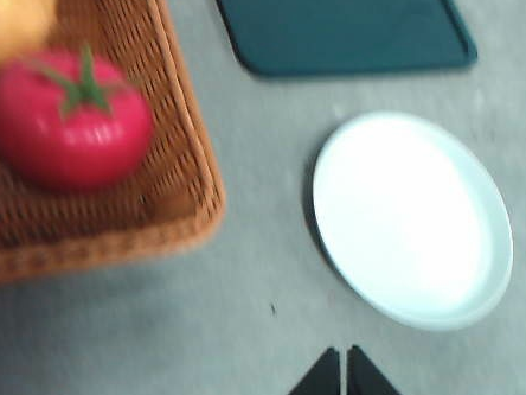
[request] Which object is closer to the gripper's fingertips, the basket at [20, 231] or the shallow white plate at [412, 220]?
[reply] the basket
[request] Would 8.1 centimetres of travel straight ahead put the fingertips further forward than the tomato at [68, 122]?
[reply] no
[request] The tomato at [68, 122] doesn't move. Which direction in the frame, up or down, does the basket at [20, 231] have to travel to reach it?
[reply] up
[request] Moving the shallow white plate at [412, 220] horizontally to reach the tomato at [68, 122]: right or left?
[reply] left
